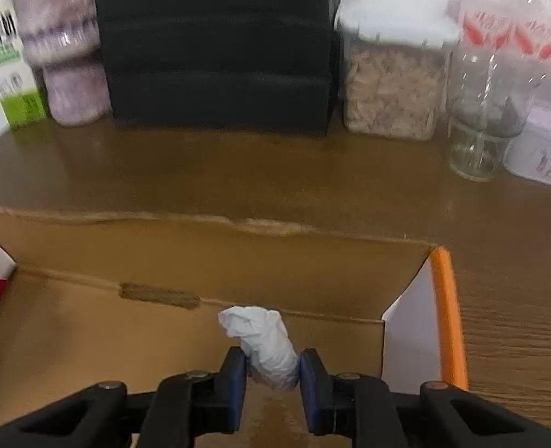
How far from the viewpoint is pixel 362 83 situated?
14.52 inches

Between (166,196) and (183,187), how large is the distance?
0.017 m

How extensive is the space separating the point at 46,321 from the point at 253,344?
0.630 ft

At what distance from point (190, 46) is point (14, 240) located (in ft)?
0.821

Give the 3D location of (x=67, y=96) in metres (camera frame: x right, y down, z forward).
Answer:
(-0.263, -0.167, 0.449)

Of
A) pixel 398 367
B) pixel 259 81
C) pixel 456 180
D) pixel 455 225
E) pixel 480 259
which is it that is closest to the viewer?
pixel 398 367

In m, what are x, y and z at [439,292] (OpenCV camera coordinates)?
(0.075, 0.030, 0.172)

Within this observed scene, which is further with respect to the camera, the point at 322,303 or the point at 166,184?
the point at 166,184

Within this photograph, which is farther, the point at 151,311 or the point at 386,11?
the point at 386,11

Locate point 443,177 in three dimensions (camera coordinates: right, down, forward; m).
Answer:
(0.157, -0.046, 0.354)

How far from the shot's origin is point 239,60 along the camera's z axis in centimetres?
37.4

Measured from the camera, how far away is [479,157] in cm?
34.7

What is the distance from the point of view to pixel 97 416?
7.0 cm

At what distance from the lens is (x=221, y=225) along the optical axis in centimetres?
20.3

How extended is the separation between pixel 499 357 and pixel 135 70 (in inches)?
16.94

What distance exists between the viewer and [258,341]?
128 mm

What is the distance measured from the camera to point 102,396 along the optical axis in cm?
7.9

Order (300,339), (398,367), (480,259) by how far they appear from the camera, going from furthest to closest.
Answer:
(480,259) > (300,339) > (398,367)

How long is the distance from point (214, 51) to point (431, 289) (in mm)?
310

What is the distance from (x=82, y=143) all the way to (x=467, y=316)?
1.418 feet

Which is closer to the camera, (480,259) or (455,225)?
(480,259)

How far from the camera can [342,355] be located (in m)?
0.221

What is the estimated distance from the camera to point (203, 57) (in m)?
0.380
